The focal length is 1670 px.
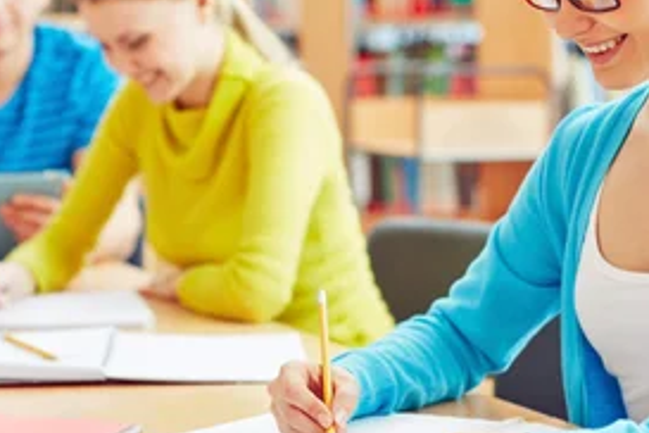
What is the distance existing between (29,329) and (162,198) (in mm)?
432

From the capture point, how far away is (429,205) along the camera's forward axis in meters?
5.67

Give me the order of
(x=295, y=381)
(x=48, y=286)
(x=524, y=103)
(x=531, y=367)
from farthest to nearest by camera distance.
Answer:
(x=524, y=103), (x=48, y=286), (x=531, y=367), (x=295, y=381)

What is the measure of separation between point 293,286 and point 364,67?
3436 millimetres

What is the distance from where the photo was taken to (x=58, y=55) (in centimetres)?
302

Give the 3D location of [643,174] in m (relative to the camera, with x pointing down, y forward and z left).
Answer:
(-0.04, 1.54, -0.29)

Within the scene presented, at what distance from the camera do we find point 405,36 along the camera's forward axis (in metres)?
6.85

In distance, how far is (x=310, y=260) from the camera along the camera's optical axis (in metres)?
2.29

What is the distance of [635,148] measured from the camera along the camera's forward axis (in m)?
1.57

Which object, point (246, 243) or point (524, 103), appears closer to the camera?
point (246, 243)

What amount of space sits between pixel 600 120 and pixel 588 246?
148 mm

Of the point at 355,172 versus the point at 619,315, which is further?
the point at 355,172

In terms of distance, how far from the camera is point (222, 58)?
2.34 m

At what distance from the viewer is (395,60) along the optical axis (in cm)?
641

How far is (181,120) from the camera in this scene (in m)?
2.36

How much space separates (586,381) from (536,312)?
10 centimetres

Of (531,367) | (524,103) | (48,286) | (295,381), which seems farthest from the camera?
(524,103)

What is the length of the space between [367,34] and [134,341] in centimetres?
507

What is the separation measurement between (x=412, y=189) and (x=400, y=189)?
77 millimetres

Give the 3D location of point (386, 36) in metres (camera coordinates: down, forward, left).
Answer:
(-0.75, 6.91, -0.26)

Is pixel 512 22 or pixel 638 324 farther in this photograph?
pixel 512 22

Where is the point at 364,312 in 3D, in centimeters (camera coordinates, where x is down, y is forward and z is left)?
(13, 229, -6)

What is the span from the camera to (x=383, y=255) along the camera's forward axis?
235 centimetres
